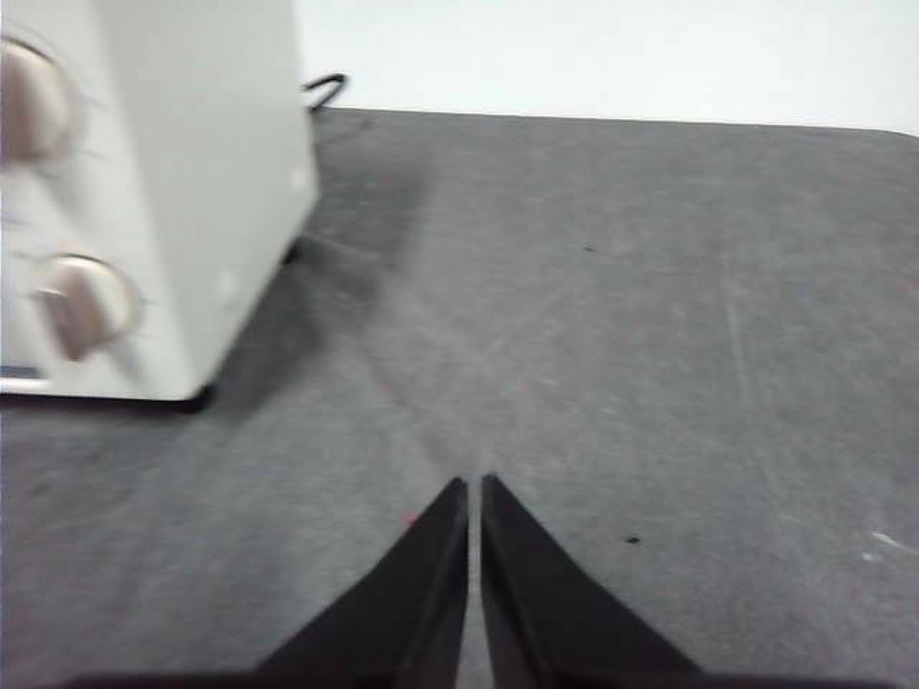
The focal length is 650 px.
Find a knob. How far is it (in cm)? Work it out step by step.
Pixel: (88, 300)
Edge pixels: (64, 256), (106, 339)
Size in the image = √((106 − 64)² + (339 − 256)²) = 93 px
True size ≈ 3.3 cm
Depth = focal length × true size ÷ size in the image = 650 × 3.3 ÷ 93 = 23.1 cm
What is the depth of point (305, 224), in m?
0.464
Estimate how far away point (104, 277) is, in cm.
23.6
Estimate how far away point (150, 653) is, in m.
0.213
